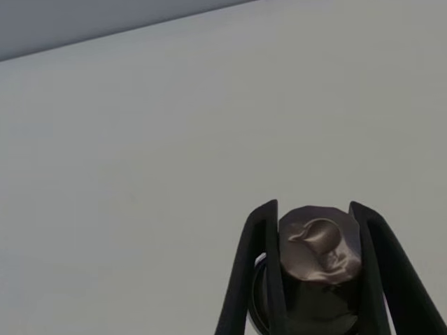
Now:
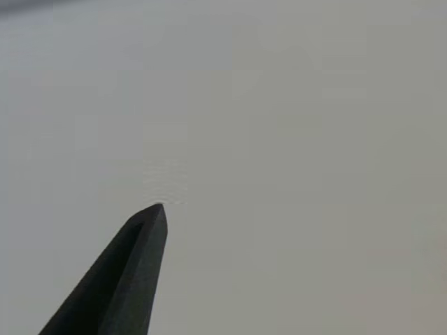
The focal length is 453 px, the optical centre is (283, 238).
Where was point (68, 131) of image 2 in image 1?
[55, 186]
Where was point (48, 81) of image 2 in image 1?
[30, 125]
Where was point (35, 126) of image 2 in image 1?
[16, 180]
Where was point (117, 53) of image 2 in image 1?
[107, 92]
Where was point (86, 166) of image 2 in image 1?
[76, 230]
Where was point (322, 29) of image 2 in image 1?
[335, 64]
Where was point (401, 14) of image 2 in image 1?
[422, 46]
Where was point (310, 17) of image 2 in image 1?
[321, 50]
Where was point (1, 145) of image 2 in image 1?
out of view
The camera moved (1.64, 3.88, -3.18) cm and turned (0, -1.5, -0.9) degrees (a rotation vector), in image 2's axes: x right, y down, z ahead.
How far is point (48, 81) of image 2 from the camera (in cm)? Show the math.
Same point in image 1: (30, 125)
Lens distortion: small
With the camera's turn undone = (30, 125) rotated by (0, 1.5, 0.9) degrees = (47, 123)
Shift in y = 123 − 81 = 42 px
Pixels from centre = 123 − 238 = -115 px
Depth = (focal length × move down − pixels from centre × move ahead) / shift = (453 × 3.88 − (-115) × (-3.18)) / 42 = (1757.64 − 365.7) / 42 = 1391.94 / 42 = 33.1 cm
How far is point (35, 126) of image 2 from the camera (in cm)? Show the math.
Same point in image 1: (16, 180)
Lens distortion: small
With the camera's turn undone = (16, 180) rotated by (0, 1.5, 0.9) degrees = (33, 177)
Shift in y = 177 − 126 = 51 px
Pixels from centre = 177 − 238 = -61 px
Depth = (focal length × move down − pixels from centre × move ahead) / shift = (453 × 3.88 − (-61) × (-3.18)) / 51 = (1757.64 − 193.98) / 51 = 1563.66 / 51 = 30.7 cm
